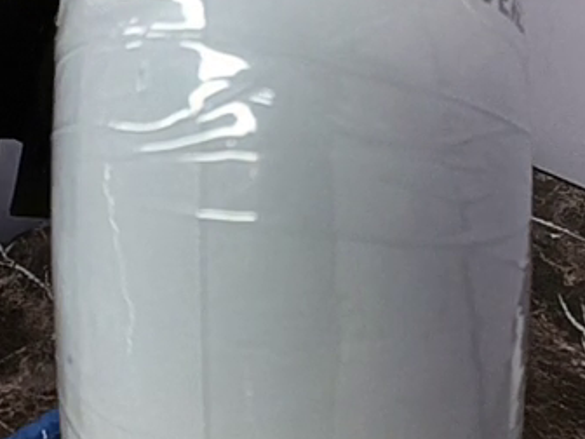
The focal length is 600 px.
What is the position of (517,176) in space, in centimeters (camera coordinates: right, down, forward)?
(2.4, -0.4, 6.1)

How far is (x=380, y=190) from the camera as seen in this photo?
5.1 cm

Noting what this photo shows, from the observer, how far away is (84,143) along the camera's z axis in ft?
0.185

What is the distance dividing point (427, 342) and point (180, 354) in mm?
22

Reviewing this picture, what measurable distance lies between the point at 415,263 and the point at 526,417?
384 millimetres

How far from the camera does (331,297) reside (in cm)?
5.0

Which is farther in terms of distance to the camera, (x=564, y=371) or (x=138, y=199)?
(x=564, y=371)

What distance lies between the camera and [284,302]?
50 millimetres

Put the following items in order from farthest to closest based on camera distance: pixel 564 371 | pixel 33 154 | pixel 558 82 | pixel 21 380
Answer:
pixel 558 82, pixel 21 380, pixel 564 371, pixel 33 154

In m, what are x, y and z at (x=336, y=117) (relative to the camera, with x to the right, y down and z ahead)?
(0.004, -0.009, 0.050)

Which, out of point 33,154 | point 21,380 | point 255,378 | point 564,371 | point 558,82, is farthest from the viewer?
point 558,82

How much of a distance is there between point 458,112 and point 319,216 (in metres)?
0.017

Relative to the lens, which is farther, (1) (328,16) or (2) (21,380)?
(2) (21,380)

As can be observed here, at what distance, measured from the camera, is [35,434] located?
0.368 m

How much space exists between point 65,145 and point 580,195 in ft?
2.049

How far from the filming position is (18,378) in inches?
17.39

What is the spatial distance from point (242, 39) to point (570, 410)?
0.411 m

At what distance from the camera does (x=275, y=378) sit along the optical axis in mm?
50

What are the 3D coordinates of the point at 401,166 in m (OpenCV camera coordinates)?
(0.009, -0.005, 0.051)

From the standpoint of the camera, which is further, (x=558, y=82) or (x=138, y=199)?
(x=558, y=82)

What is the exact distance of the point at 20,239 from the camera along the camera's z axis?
24.03 inches

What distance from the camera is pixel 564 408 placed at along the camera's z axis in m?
0.378
